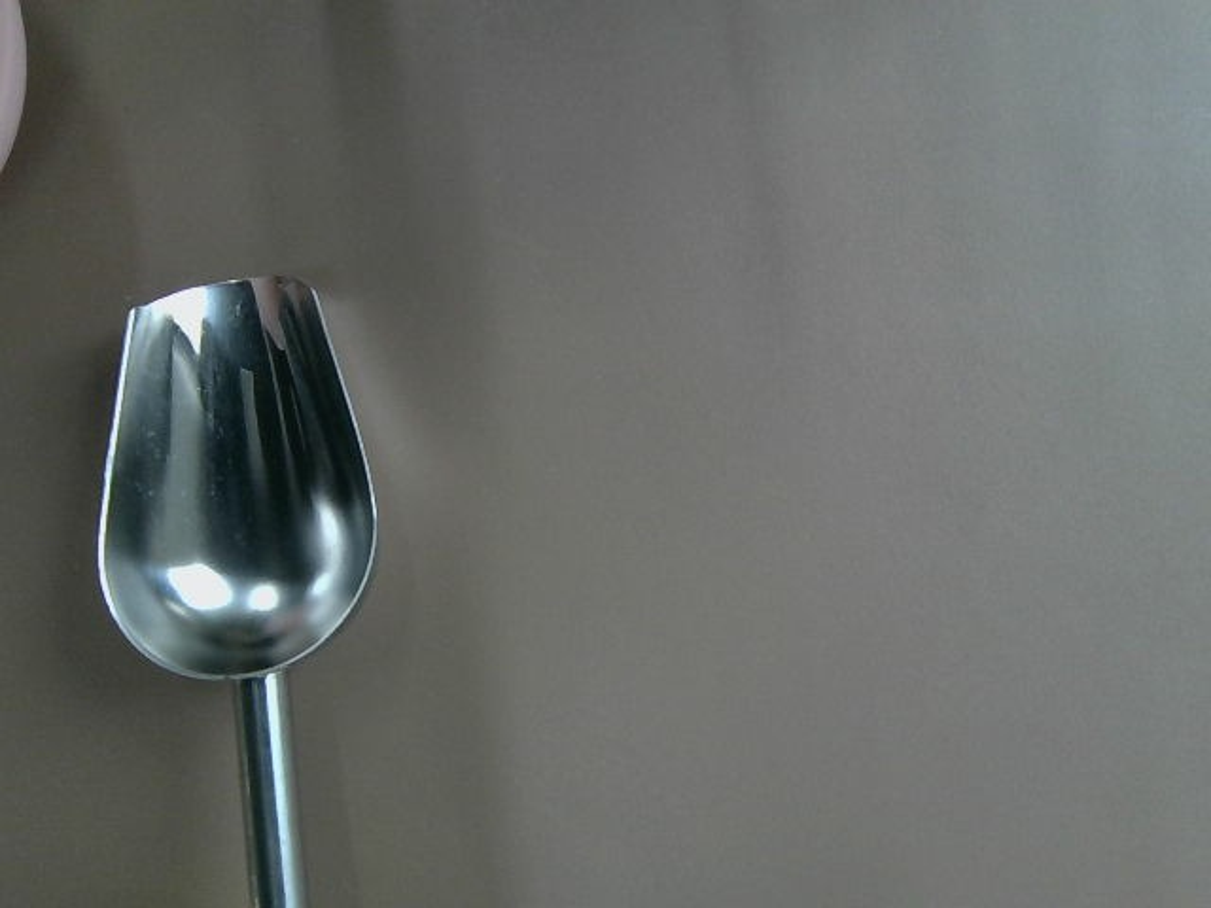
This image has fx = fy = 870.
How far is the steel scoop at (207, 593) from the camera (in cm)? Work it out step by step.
Actual size ~ 8.7 cm
Opposite edges: (103, 593), (362, 593)
Apparent size = 362 - 103 = 259 px
Depth = focal length * actual size / apparent size = 870 * 8.7 / 259 = 29.2 cm
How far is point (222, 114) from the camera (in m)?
0.338
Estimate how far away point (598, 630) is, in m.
0.345
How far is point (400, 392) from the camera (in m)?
0.342
